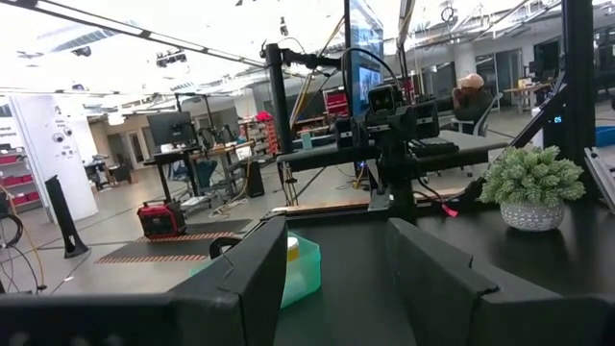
is the spot at <223, 183> more distant from the lens than the spot at <439, 284>
Answer:
Yes.
Which of the two, the spot at <243, 68> or the spot at <178, 150>, is further from the camera?
Answer:
The spot at <243, 68>.
what is distance of the spot at <124, 113> to the camera
Answer:
4.77 m.
Is the spot at <181, 234> nearer to the point the photo was taken from than the spot at <267, 192>?
Answer:
Yes.
How far is it from the spot at <178, 150> over to the spot at <439, 284>?
Answer:
3.91 m.
Straight-line distance, the spot at <181, 234> to the spot at <243, 68>?
Answer:
2.82 m.
